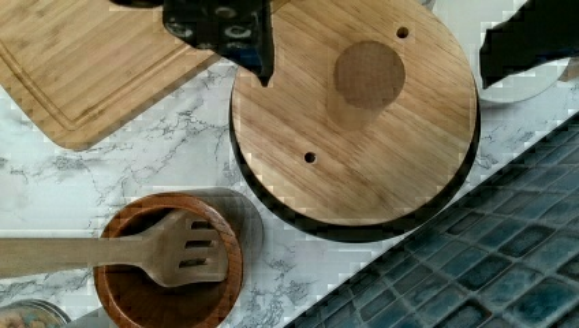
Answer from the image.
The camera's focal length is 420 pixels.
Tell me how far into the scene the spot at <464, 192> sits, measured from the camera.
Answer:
409 millimeters or so.
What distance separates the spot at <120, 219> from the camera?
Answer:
Approximately 254 millimeters.
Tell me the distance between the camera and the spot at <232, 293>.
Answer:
254 millimeters from the camera.
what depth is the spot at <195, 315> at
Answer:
Roughly 282 millimeters from the viewpoint.
